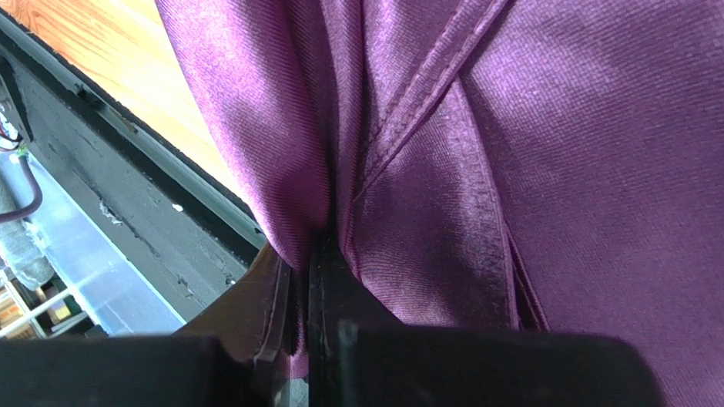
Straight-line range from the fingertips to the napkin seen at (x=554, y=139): 83 mm.
